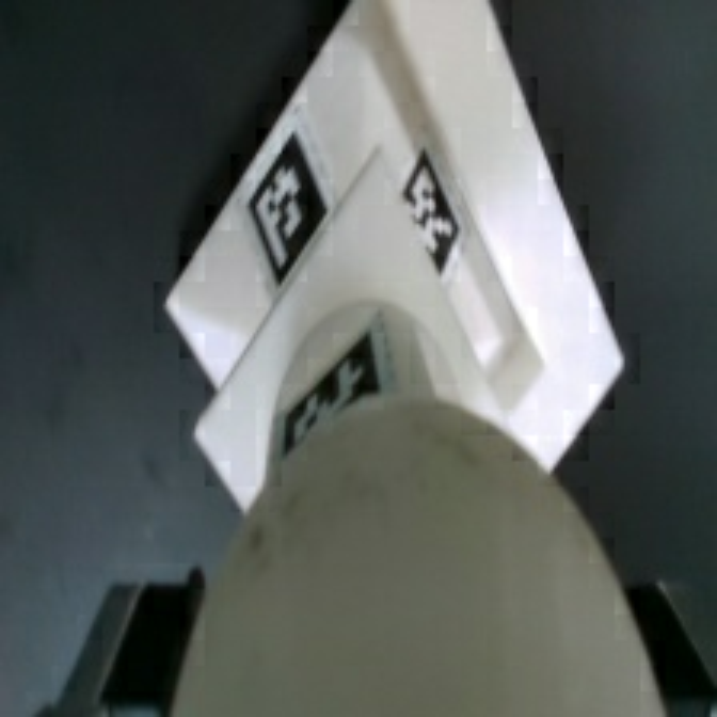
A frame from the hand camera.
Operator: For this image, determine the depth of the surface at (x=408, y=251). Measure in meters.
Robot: 0.116
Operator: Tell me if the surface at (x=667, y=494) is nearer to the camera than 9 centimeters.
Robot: No.
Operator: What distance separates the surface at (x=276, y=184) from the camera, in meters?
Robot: 0.156
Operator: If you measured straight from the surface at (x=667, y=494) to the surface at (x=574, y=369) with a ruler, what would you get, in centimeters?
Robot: 8.7
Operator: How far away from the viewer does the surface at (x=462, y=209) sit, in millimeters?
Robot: 162
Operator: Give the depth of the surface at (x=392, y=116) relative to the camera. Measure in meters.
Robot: 0.153
